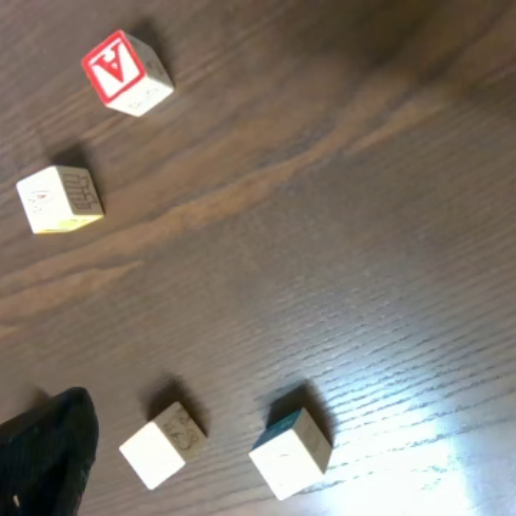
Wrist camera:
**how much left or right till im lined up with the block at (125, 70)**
0.101 metres to the left.

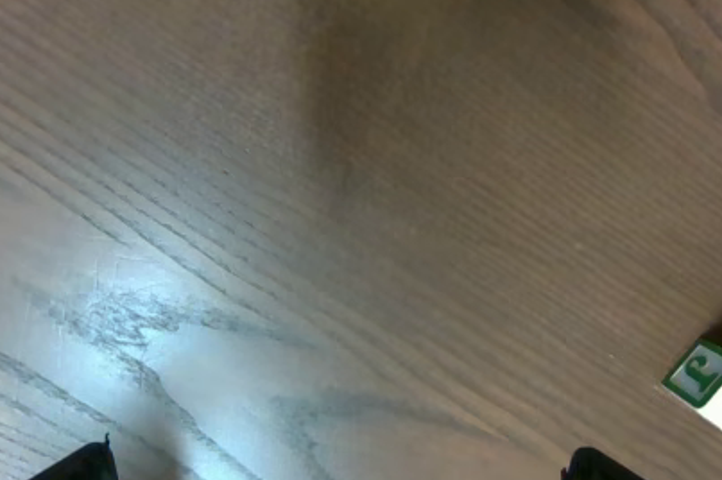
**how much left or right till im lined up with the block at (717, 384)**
0.170 metres to the right.

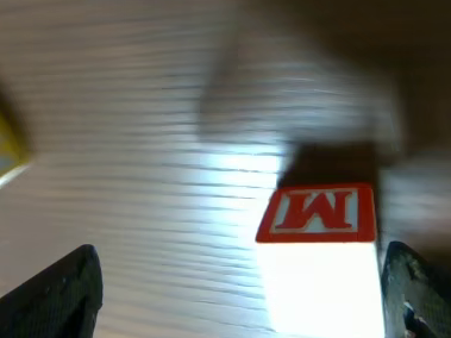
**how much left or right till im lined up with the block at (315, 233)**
0.021 metres to the right.

